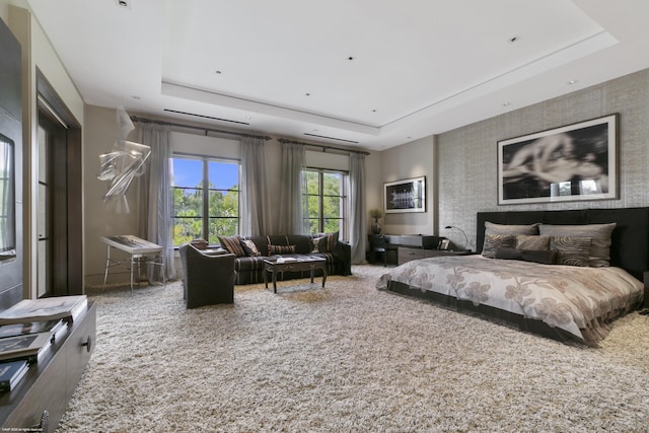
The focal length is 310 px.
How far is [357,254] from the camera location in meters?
7.22

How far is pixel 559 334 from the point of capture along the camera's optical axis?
2.52 metres

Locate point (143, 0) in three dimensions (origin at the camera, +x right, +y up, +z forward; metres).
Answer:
(-1.45, 1.73, 2.47)

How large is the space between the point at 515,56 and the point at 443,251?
311 centimetres

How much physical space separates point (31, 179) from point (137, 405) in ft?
6.25

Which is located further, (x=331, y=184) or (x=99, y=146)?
(x=331, y=184)

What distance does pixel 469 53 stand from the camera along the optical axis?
11.7 ft

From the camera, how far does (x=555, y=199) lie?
4441 mm

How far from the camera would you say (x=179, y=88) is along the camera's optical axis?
175 inches

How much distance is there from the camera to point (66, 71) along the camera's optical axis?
3576mm

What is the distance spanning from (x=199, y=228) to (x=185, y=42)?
320 centimetres

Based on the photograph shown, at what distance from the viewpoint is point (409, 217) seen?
693 centimetres

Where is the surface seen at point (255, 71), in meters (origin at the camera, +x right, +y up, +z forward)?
(-0.91, 1.90, 4.04)

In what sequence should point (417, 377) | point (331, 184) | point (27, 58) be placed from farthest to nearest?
point (331, 184), point (27, 58), point (417, 377)

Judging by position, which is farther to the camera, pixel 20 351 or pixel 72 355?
pixel 72 355

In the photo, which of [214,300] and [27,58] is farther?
[214,300]

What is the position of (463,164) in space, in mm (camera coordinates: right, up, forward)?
(2597, 963, 5750)

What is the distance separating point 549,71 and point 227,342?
14.8ft

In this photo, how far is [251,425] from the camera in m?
1.50

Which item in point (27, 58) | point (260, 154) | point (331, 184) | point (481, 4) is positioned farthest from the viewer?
point (331, 184)

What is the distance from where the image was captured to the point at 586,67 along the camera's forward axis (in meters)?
3.51

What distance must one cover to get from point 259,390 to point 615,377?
7.29 ft

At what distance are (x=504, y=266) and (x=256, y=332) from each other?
2828 mm
